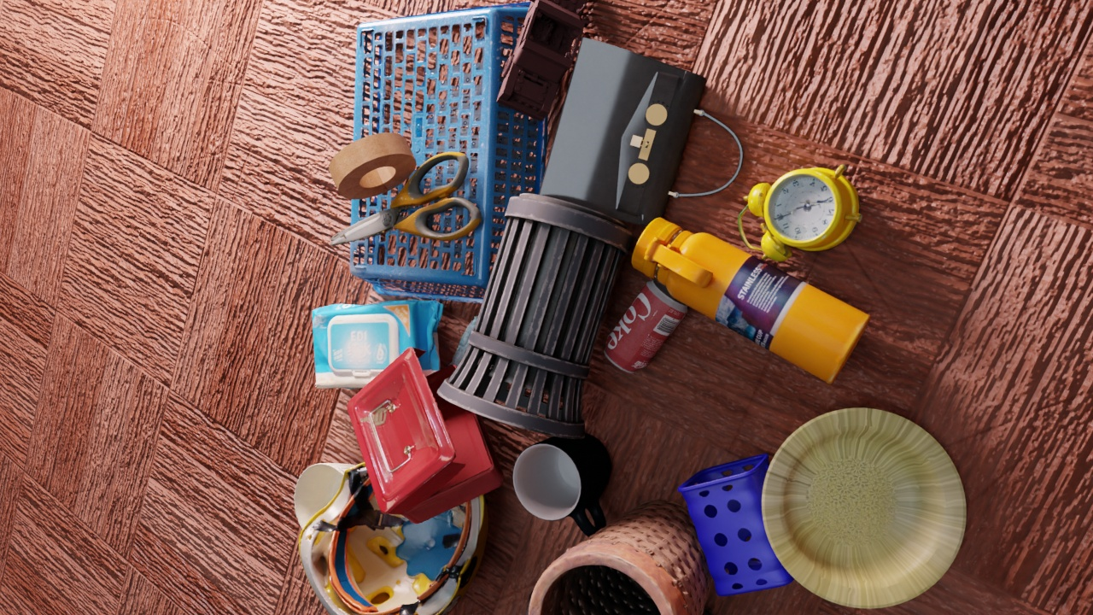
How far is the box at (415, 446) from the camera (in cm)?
91.0
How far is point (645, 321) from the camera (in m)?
0.828
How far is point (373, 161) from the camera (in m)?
0.869
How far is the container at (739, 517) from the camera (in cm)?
79.8
